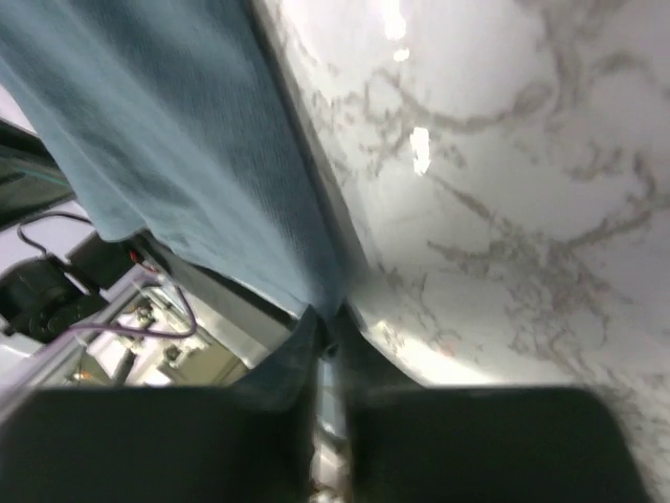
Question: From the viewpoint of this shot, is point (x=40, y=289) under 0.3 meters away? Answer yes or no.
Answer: No.

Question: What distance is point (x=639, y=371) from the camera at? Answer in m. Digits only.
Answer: 0.07

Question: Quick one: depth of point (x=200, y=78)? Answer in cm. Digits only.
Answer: 9

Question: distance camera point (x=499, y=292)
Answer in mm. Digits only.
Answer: 84

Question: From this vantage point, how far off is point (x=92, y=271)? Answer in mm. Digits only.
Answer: 467

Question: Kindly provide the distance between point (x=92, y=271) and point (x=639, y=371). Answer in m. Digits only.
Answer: 0.51

